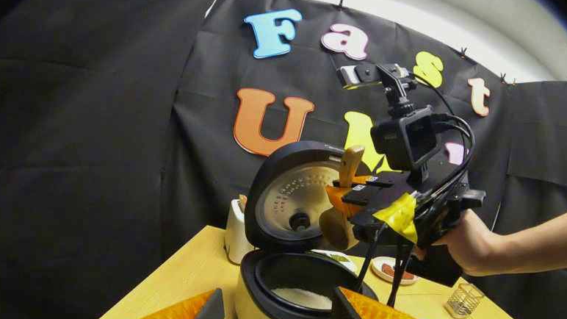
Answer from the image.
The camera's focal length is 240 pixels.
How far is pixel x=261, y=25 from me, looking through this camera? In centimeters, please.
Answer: around 88.3 cm
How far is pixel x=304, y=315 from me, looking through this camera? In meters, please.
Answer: around 0.238 m
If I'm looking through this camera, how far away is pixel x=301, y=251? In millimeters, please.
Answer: around 432 mm
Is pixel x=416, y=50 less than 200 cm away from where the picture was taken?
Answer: yes
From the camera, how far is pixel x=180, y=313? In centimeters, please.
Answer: around 9.0 cm
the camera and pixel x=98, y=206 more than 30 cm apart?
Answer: yes
